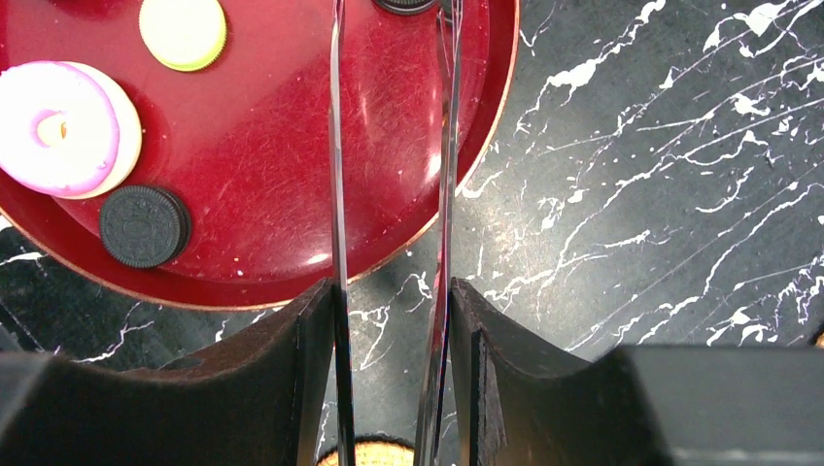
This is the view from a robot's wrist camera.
If this photo were rotated 180 degrees, would the black disc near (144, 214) end up right of centre?
Answer:
yes
If you spun the picture half a turn, which of the pink toy donut or the black disc would sit lower in the frame?
Answer:
the pink toy donut
Reading the image line by line, starting at the top like a page of text, which of the black disc or the pink toy donut comes later?
Answer:
the black disc
Suppose the pink toy donut gets bumped rightward in the photo. Does that move it toward the centre?
Answer:
yes
